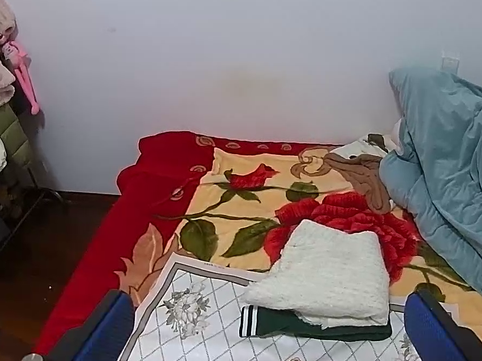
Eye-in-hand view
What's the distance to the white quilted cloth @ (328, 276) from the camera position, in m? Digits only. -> 0.739
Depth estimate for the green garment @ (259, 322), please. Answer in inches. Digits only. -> 29.7
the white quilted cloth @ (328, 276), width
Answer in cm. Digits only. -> 28.7
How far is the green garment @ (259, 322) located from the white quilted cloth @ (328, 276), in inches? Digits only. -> 7.9
